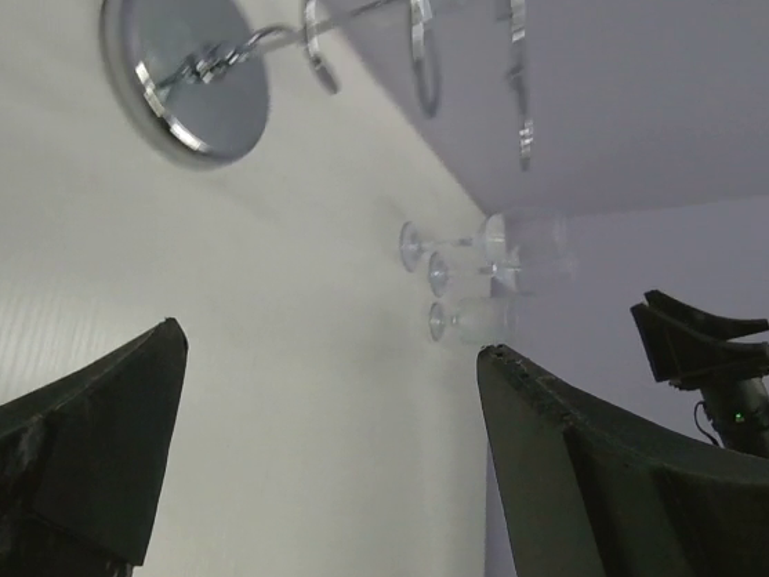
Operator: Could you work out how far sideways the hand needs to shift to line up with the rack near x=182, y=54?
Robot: 11.5 centimeters to the left.
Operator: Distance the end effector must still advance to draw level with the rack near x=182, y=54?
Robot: I'd say 28.5 centimeters.
